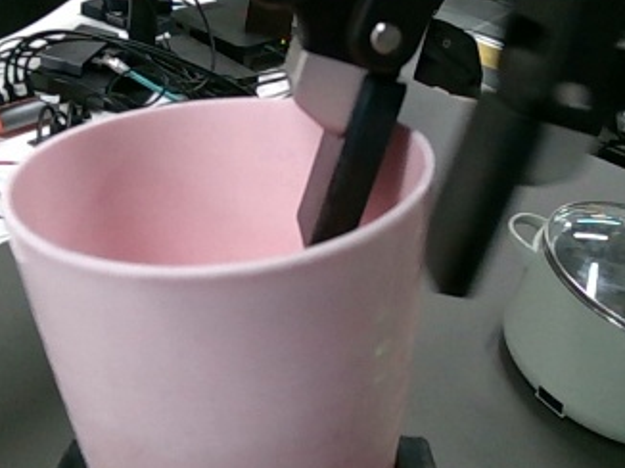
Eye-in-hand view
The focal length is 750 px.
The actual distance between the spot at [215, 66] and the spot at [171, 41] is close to 8.7 cm.
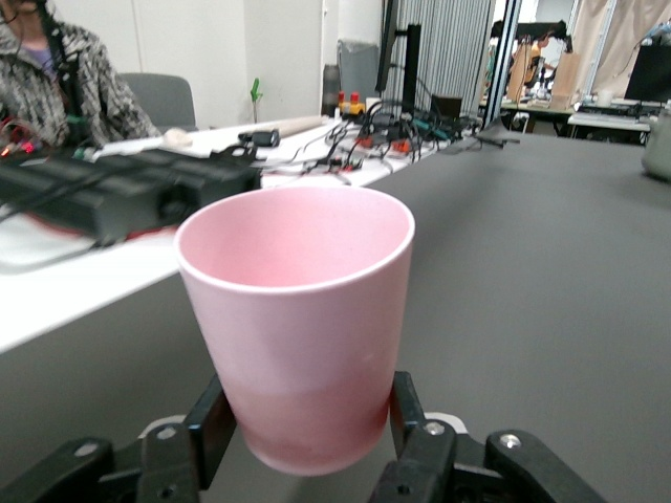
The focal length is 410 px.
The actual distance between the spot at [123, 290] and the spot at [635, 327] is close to 46.8 cm.
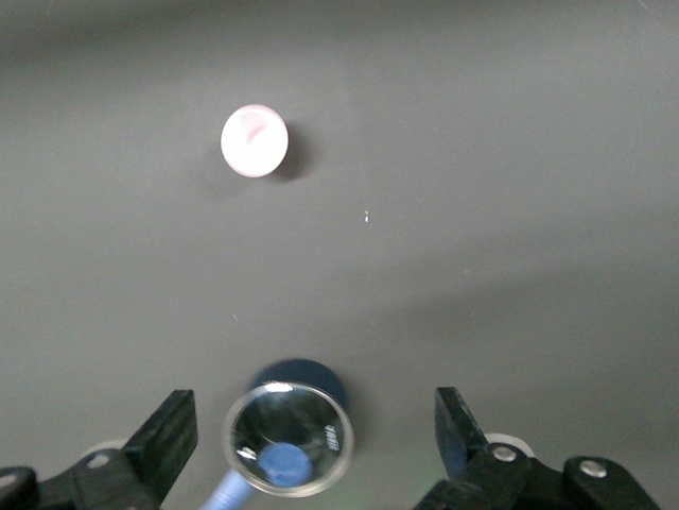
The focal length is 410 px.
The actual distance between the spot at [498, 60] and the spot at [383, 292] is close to 34.6 cm.
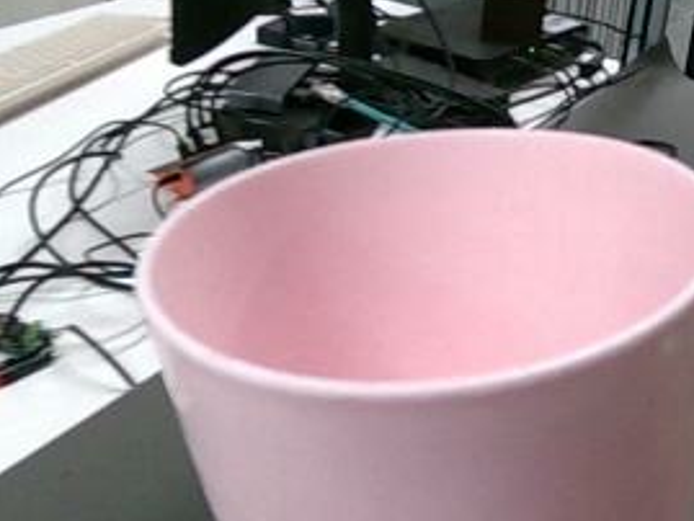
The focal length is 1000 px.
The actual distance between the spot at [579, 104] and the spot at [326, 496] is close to 118.8 cm.
